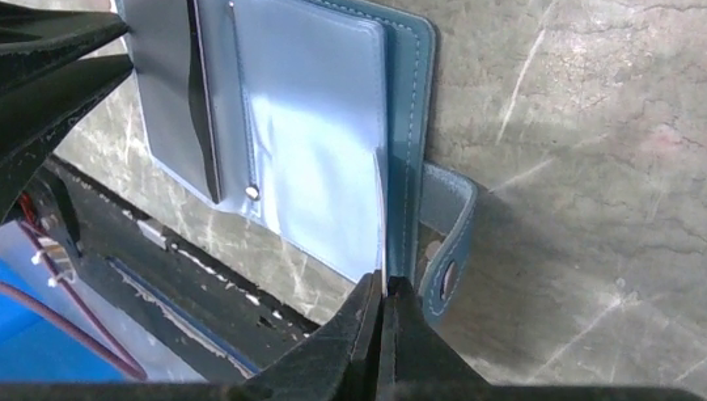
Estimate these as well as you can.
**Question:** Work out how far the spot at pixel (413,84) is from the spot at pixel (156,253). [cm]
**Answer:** Straight line: 25.8 centimeters.

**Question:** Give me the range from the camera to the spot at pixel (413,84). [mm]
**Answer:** Looks like 153 millimeters.

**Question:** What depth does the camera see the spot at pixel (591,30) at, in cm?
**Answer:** That's 11.5 centimeters.

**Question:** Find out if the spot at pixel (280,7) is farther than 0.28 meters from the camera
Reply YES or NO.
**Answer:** NO.

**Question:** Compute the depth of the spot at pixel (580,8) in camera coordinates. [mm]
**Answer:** Roughly 115 millimeters.

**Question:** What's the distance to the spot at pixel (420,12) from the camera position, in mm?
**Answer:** I'd estimate 143 millimeters.

